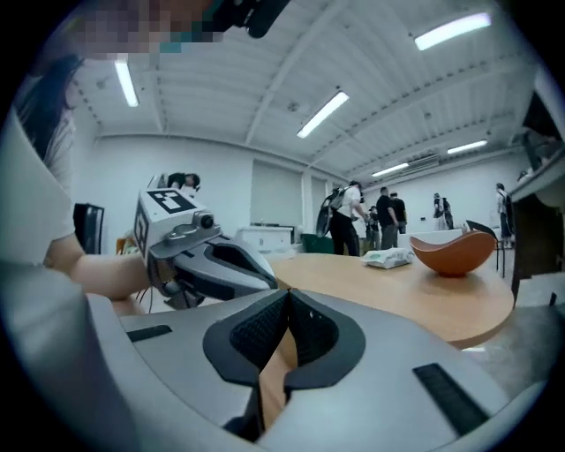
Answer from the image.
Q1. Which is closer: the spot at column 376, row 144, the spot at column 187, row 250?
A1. The spot at column 187, row 250

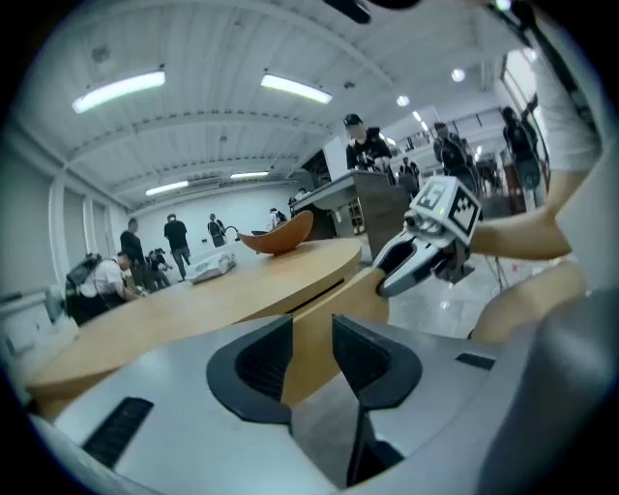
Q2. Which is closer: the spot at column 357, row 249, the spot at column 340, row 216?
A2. The spot at column 357, row 249

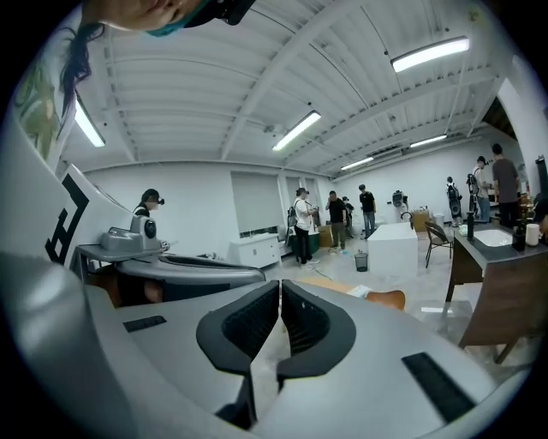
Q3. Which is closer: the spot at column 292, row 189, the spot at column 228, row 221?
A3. The spot at column 228, row 221

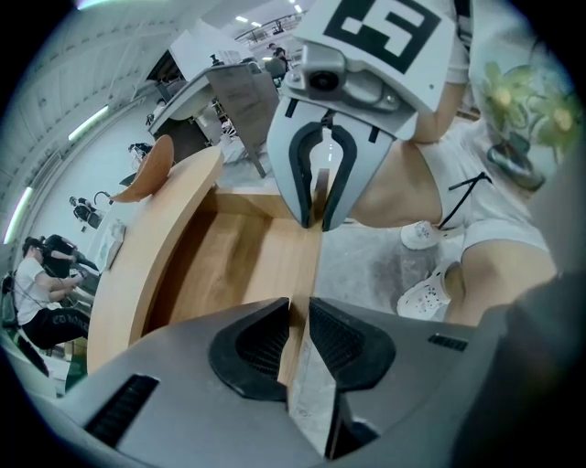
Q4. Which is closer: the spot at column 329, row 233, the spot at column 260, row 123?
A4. The spot at column 329, row 233

